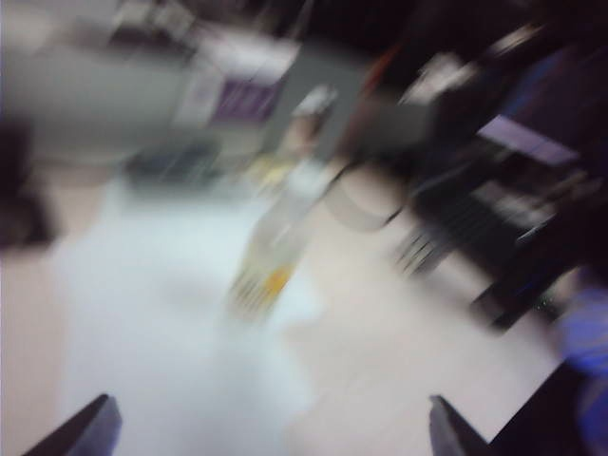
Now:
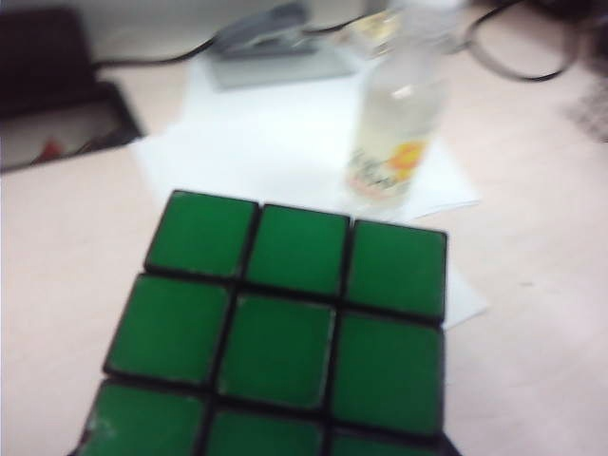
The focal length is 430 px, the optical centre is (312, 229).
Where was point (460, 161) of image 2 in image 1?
[316, 281]
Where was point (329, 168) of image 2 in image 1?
[218, 281]
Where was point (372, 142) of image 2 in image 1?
[256, 266]
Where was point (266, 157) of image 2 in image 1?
[167, 268]
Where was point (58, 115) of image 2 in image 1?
out of view
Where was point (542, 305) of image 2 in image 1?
[368, 390]
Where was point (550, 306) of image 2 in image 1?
[373, 390]
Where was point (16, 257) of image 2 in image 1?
out of view
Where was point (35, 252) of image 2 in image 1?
out of view
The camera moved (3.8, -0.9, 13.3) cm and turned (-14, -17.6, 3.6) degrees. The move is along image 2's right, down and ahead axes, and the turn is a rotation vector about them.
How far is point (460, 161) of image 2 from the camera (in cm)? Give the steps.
Same point in image 1: (316, 281)
Lens distortion: small
Without the rotation = (316, 281) rotated by (14, 17.6, -3.6) degrees = (454, 170)
Shift in y = 170 - 161 = 9 px, too small to triangulate
Depth ≈ 48.8 cm
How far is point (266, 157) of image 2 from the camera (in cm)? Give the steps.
Same point in image 1: (167, 268)
Lens distortion: small
Without the rotation = (167, 268) rotated by (14, 17.6, -3.6) degrees = (304, 167)
Shift in x = 304 - 266 = 38 px
Pixels from centre = 304 - 312 = -8 px
Depth = (focal length × move right - pixels from centre × move ahead) / shift = (430 × 3.8 - (-8) × 13.3) / 38 = (1634 - (-106.4)) / 38 = 1740.4 / 38 = 45.8 cm
